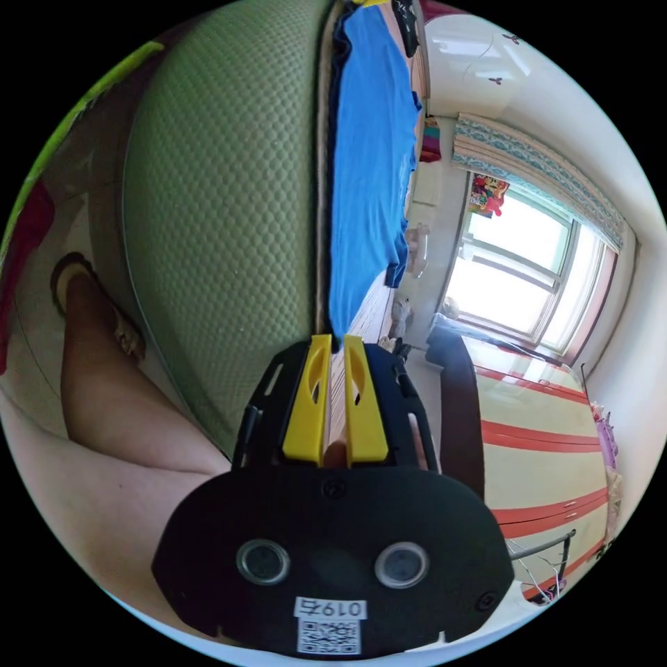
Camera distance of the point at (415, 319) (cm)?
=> Estimated at 274.8 cm.
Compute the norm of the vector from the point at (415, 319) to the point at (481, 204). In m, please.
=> Around 1.886 m, point to point.
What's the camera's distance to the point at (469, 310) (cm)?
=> I'd estimate 263.8 cm.
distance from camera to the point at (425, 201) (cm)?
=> It's 187.9 cm away.
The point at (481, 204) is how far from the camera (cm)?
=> Looks like 174.7 cm.
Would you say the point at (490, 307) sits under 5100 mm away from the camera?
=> Yes
